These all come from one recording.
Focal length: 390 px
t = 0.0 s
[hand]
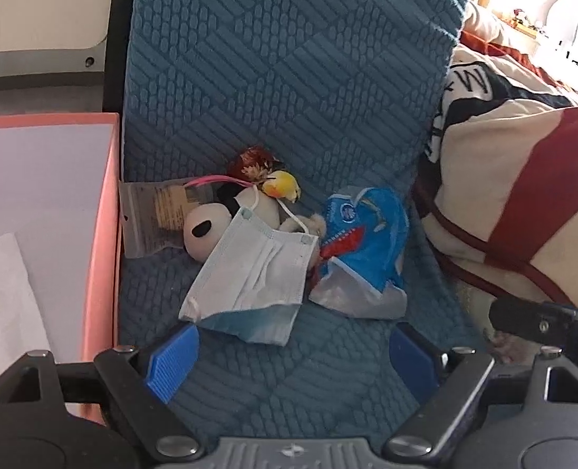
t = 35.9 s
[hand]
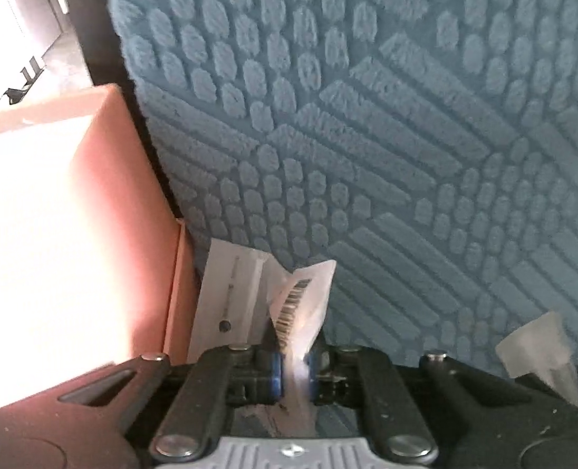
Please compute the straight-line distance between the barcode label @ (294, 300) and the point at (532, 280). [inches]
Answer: 5.0 in
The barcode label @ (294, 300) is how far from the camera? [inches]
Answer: 4.9 in
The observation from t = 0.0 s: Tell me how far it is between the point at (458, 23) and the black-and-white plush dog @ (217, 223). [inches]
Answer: 14.2 in
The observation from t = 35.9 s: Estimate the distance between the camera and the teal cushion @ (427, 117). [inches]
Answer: 5.7 in
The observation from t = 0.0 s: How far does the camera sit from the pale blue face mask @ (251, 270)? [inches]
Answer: 14.9 in
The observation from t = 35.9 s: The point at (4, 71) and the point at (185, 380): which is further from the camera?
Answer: the point at (4, 71)
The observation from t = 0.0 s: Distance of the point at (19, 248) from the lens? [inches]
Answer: 13.4 in
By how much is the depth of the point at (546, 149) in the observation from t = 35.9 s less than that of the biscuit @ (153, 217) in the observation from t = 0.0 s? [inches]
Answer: 10.1 in
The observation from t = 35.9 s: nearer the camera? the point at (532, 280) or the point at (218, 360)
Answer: the point at (218, 360)
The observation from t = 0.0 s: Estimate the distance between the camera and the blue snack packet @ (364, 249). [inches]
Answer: 15.4 in
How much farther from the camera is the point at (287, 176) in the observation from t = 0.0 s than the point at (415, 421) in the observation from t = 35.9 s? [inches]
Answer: 13.6 in
